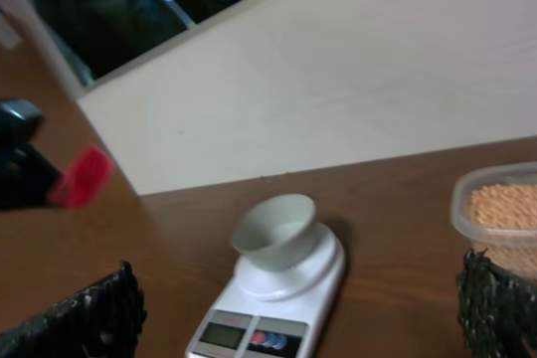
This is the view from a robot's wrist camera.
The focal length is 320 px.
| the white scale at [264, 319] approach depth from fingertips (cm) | 19.6 |
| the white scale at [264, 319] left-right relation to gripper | left |
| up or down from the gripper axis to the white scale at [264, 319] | down |
